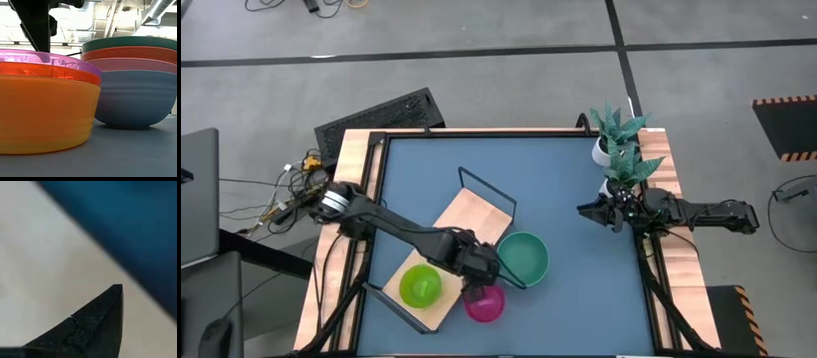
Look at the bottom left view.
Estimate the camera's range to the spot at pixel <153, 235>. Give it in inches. The depth is 7.6 inches.
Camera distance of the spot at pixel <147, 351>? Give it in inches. Maybe 6.4 inches.
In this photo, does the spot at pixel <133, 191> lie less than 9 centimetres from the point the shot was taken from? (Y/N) N
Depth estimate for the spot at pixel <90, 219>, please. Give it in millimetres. Roughly 199 millimetres.
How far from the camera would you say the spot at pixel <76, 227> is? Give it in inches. About 6.2 inches.
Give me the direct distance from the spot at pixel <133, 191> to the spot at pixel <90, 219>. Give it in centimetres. Best guess: 3.9 centimetres.
